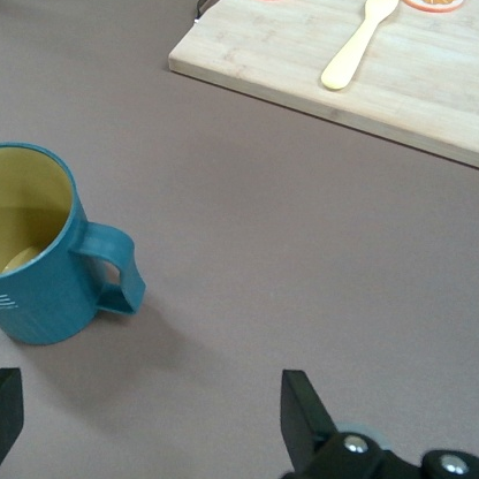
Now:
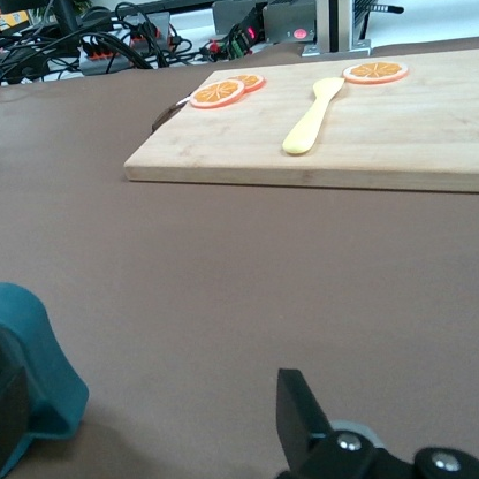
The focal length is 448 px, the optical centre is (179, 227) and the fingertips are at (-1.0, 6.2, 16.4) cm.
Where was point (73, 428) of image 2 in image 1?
[134, 311]
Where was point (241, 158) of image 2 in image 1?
[281, 78]
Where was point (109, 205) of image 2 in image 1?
[151, 96]
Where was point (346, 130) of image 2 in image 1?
[382, 69]
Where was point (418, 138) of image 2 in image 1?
[442, 98]
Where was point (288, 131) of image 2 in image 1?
[330, 57]
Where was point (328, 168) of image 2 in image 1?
[355, 113]
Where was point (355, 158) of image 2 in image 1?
[381, 107]
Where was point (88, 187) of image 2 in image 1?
[130, 67]
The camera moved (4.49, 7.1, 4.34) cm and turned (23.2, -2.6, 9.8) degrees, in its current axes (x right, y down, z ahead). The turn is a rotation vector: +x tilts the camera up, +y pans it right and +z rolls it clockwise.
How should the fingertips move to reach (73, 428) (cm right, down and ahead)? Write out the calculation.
Same point in image 1: (134, 311)
Lens distortion: small
Without the rotation = (134, 311) rotated by (-23.2, 2.6, -9.8) degrees = (183, 532)
Shift in x = 183 − 73 = 110 px
Pixels from centre = 183 − 179 = 4 px
Depth = (focal length × move right − pixels from centre × move ahead) ÷ shift = (448 × 4.49 − 4 × 4.34) ÷ 110 = (2011.52 − 17.36) ÷ 110 = 1994.16 ÷ 110 = 18.1 cm
Right of the camera = (x − centre x) × depth ÷ focal length = (73 − 179) × 18.1 ÷ 448 = -4.3 cm
Down from the camera = (y − centre y) × depth ÷ focal length = (428 − 227) × 18.1 ÷ 448 = 8.1 cm
From the fingertips = (right, down, depth) − fingertips = (-4.3, 8.1, 18.1) − (-1.0, 6.2, 16.4) = (-3.3, 1.9, 1.7) cm
If I closed now, would that point be between the fingertips? no
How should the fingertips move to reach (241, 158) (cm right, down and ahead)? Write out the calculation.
Same point in image 1: (281, 78)
Lens distortion: small
Without the rotation = (281, 78) rotated by (-23.2, 2.6, -9.8) degrees = (286, 247)
Shift in y = 247 − 158 = 89 px
Pixels from centre = 247 − 227 = 20 px
Depth = (focal length × move down − pixels from centre × move ahead) ÷ shift = (448 × 7.1 − 20 × 4.34) ÷ 89 = (3180.8 − 86.8) ÷ 89 = 3094 ÷ 89 = 34.8 cm
Right of the camera = (x − centre x) × depth ÷ focal length = (241 − 179) × 34.8 ÷ 448 = 4.8 cm
Down from the camera = (y − centre y) × depth ÷ focal length = (158 − 227) × 34.8 ÷ 448 = -5.4 cm
From the fingertips = (right, down, depth) − fingertips = (4.8, -5.4, 34.8) − (-1.0, 6.2, 16.4) = (5.8, -11.6, 18.4) cm
If I closed now, would that point be between the fingertips? no
